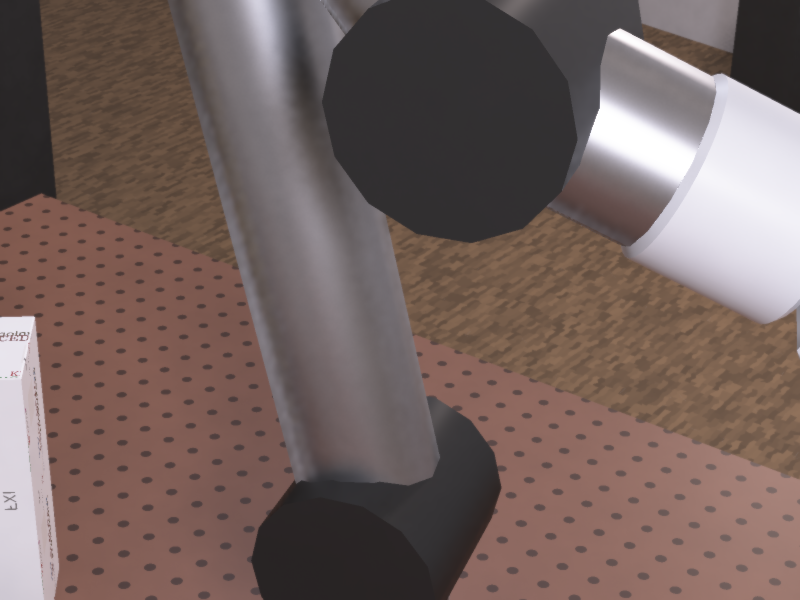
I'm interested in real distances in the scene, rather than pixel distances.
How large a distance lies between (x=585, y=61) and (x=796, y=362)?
2.01 meters

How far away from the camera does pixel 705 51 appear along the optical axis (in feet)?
11.93

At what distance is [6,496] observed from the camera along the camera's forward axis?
2.914ft

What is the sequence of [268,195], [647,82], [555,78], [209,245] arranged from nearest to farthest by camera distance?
1. [555,78]
2. [647,82]
3. [268,195]
4. [209,245]

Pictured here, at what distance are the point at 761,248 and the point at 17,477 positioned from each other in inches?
18.27

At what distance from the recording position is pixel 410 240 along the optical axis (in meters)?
2.81

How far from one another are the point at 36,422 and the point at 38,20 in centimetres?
180.9

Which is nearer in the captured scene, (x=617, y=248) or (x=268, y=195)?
(x=268, y=195)

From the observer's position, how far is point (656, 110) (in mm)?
562

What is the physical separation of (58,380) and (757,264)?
0.71 meters

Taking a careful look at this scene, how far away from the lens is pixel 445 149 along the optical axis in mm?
552

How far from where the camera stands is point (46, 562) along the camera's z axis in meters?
0.94

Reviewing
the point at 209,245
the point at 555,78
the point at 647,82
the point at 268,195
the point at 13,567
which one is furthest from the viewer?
the point at 209,245

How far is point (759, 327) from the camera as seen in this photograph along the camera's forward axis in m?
2.56

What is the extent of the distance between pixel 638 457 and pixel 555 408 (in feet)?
0.25

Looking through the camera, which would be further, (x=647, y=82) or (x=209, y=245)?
(x=209, y=245)

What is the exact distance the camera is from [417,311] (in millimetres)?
2590

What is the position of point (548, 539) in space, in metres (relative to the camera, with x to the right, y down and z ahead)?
(0.090, 0.146, 1.027)

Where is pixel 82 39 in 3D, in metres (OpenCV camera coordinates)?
(-0.684, -0.561, 3.632)

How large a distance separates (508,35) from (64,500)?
0.62 m

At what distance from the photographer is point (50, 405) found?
1.15 metres

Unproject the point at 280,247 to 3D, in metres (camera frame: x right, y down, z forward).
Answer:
(-0.049, -0.021, 0.688)
